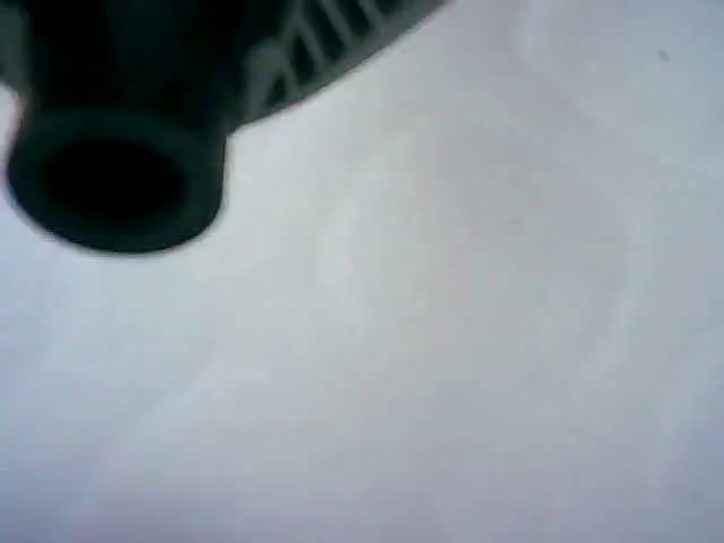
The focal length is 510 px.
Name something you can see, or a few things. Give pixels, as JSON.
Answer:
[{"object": "black sleeve", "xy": [113, 182]}]

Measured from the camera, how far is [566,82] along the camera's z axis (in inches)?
6.72
